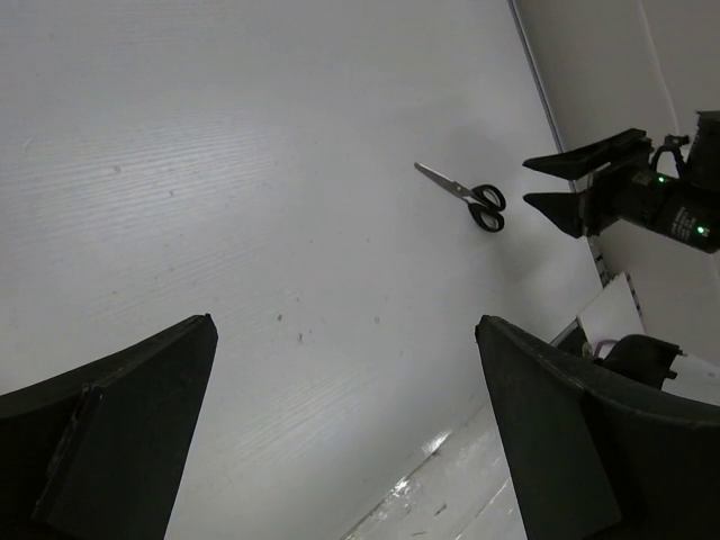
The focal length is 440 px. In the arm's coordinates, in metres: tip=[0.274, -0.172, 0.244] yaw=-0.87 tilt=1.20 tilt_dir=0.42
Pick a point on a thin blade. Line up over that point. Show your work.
Thin blade: at (458, 190)
Going straight down, the gripper lands at: (181, 352)
Error right in the image ≈ 0.313 m
Error up in the image ≈ 0.207 m
Image right, in the arm's axes = (cos(yaw), sin(yaw)) = (cos(-0.87), sin(-0.87)) = (0.645, -0.764)
Image up, in the arm's axes = (-sin(yaw), cos(yaw)) = (0.764, 0.645)
Move = error right × image right + error up × image up = 0.313 × (0.645, -0.764) + 0.207 × (0.764, 0.645) = (0.360, -0.106) m
New position = tip + move = (0.274, -0.172) + (0.360, -0.106) = (0.634, -0.278) m
Distance to move = √(0.360² + (-0.106)²) = 0.375 m
Lined up before moving (within 0.02 m)? 0.375 ≥ 0.02, so no
